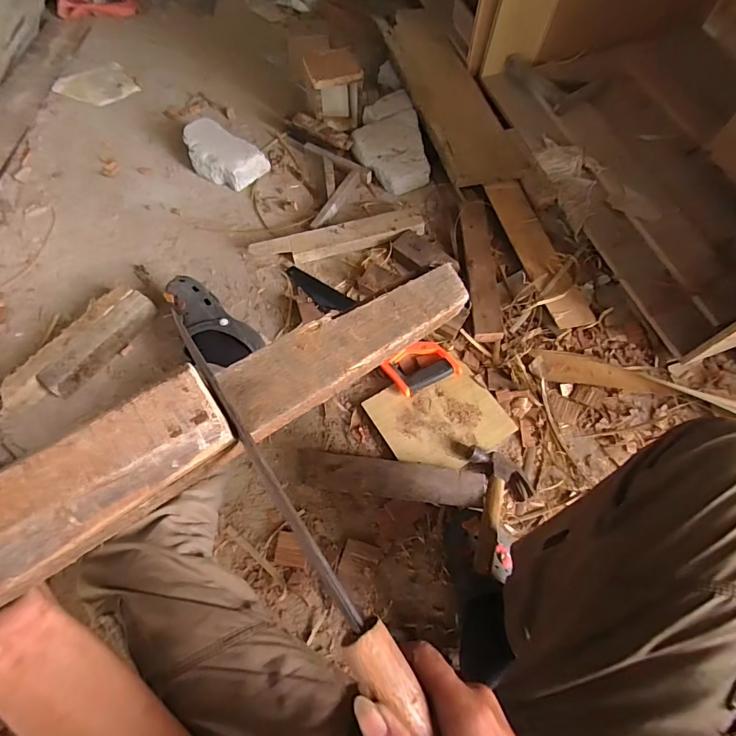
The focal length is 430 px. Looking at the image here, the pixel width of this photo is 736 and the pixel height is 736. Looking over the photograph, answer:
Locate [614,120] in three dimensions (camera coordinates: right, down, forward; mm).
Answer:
(616, -618, 1069)

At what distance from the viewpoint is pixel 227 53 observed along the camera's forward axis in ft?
4.324

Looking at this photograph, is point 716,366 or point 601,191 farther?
point 601,191

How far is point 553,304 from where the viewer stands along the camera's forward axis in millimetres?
907

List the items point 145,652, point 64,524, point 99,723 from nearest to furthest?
point 64,524 → point 99,723 → point 145,652

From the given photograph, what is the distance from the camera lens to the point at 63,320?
3.043 ft

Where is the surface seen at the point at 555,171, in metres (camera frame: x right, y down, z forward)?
(0.454, -0.476, 1.035)

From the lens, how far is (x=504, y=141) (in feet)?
3.517

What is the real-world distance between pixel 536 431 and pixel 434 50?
1083 mm

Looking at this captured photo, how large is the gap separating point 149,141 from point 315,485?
1.023 m

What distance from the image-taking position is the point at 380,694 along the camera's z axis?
0.755ft

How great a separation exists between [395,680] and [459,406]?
624 mm

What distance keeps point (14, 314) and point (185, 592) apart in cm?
83.5

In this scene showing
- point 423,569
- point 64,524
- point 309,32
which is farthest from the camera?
point 309,32

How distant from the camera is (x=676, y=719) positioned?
13.34 inches

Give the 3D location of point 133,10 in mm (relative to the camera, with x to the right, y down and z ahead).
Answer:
(-747, -1137, 1361)

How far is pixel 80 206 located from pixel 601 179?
4.182 feet

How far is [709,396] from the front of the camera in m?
0.833

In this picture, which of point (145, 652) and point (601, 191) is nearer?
point (145, 652)

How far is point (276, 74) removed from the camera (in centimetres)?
128.7

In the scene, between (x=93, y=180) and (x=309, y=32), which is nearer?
(x=93, y=180)

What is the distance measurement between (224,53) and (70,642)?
156.1 centimetres

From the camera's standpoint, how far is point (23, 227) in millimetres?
1030
